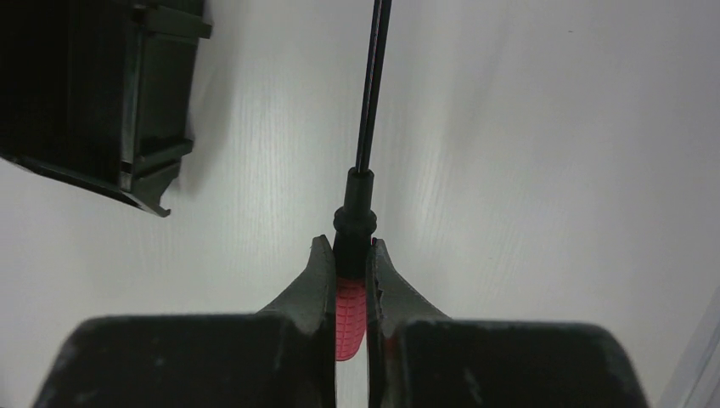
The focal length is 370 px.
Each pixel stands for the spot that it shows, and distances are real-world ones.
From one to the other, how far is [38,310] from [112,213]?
158mm

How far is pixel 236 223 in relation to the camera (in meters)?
0.325

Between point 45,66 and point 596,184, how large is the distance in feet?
1.413

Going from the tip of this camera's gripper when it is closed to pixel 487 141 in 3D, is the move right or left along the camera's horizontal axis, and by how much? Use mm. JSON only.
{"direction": "right", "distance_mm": 101}

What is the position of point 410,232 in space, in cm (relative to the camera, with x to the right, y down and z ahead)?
(4.4, 2.3, 31.1)

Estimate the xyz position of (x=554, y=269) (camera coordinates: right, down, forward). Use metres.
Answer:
(0.167, 0.054, 0.310)

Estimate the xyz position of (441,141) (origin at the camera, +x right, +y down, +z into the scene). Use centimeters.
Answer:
(6.5, -4.9, 28.4)

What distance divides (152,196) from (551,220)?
0.313 metres

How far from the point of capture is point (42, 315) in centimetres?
38.4

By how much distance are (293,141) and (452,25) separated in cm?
14.6

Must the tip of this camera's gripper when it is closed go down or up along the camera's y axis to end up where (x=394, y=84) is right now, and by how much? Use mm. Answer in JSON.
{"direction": "up", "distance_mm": 107}

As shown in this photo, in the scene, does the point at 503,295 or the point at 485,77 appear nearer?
the point at 485,77

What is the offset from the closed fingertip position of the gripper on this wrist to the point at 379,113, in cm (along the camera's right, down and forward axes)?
(1.8, -8.7, 13.2)

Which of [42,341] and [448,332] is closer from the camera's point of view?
[448,332]

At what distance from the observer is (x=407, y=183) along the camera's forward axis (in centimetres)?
29.7

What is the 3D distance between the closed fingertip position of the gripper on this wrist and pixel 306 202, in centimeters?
16.8

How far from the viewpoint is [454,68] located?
0.265 meters

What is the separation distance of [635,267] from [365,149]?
295mm

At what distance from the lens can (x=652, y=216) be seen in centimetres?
28.7

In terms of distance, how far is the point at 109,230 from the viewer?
0.340 m

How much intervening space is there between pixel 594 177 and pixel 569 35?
4.21 inches

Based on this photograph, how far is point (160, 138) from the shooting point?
26.3 centimetres

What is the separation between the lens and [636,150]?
0.272 metres

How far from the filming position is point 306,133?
0.958 feet

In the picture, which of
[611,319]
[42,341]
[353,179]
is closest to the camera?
[353,179]

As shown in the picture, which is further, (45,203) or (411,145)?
(45,203)

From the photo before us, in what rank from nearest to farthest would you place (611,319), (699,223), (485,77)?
(485,77)
(699,223)
(611,319)
